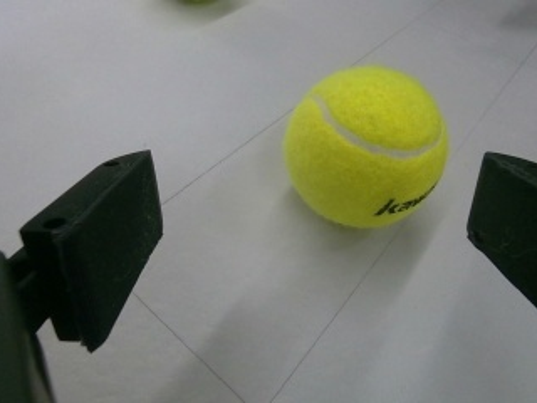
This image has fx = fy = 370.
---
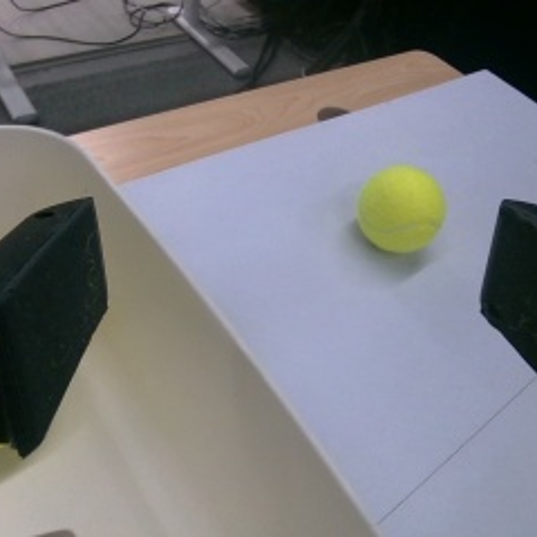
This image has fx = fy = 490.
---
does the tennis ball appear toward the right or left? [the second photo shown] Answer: Right
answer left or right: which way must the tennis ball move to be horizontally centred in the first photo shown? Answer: Left
